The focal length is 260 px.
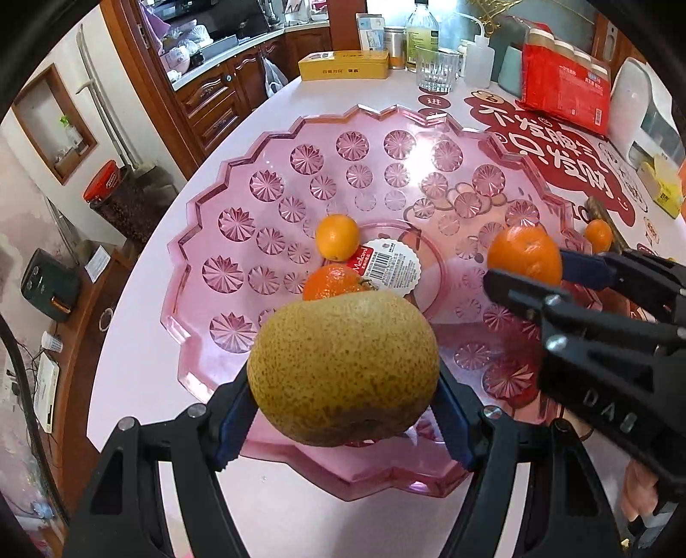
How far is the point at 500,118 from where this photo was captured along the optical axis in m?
0.312

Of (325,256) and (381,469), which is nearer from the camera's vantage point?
(381,469)

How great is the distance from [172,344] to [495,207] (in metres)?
0.291

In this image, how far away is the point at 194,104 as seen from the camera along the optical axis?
34.14 inches

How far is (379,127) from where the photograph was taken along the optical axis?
0.668 feet

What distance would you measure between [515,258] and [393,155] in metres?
0.151

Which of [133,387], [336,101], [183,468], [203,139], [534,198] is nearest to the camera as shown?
[183,468]

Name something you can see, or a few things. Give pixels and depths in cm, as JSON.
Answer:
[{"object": "tangerine", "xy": [332, 283], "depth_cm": 15.2}, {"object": "large speckled yellow-brown pear", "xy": [343, 369], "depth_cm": 6.9}, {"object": "small yellow-orange citrus", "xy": [338, 237], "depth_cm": 18.4}, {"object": "pink scalloped fruit bowl", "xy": [266, 142], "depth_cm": 19.1}]

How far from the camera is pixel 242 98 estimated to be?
3.845 feet

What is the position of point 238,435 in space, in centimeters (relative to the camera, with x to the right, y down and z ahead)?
(-3.6, 5.1, 7.7)

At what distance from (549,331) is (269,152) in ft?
0.733

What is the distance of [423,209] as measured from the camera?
0.214 m

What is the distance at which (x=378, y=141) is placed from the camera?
20.9cm

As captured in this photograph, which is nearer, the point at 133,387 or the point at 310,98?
the point at 133,387

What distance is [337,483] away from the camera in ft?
0.262

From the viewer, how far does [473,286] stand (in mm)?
177

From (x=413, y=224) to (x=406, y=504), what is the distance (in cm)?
21.5

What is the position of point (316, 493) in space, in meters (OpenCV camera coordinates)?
(-0.016, 0.131, 0.134)
